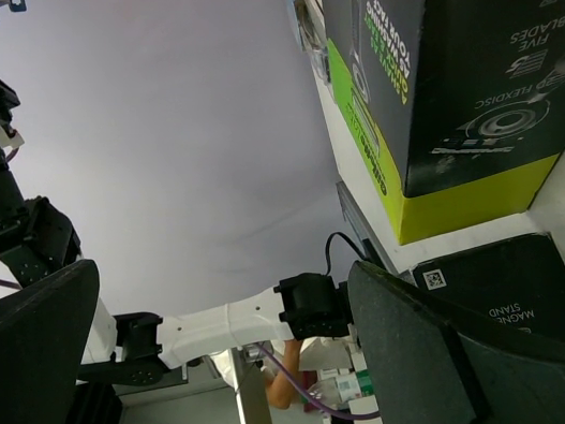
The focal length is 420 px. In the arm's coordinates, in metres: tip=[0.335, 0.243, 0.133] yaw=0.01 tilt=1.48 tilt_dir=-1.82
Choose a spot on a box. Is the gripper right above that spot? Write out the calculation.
Box: at (448, 42)
Going straight down, the gripper lands at: (422, 206)
Gap right in the picture ≈ -0.056 m (measured in the arm's xy plane; from this camera angle, the point appears right of the landing spot)
Gap up in the picture ≈ 0.014 m
Picture right, in the arm's axes = (cos(yaw), sin(yaw)) = (cos(0.01), sin(0.01)) = (1.000, 0.010)
Picture up, in the arm's axes = (-sin(yaw), cos(yaw)) = (-0.010, 1.000)
Move = gap right × picture right + gap up × picture up = -0.056 × (1.000, 0.010) + 0.014 × (-0.010, 1.000) = (-0.056, 0.013) m
Target = tip + move = (0.335, 0.243) + (-0.056, 0.013) = (0.279, 0.256) m
Length of the move = √((-0.056)² + 0.013²) = 0.057 m
Lined up (within 0.02 m)? 0.057 ≥ 0.02, so no
